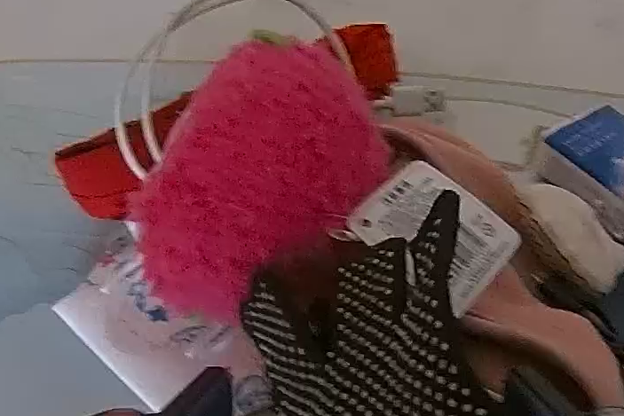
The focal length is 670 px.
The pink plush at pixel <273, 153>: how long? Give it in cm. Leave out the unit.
9.2
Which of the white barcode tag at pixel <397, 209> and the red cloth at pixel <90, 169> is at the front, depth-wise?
white barcode tag
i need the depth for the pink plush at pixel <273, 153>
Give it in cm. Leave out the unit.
19.4
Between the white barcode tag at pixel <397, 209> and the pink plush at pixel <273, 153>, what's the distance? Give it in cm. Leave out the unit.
4.3
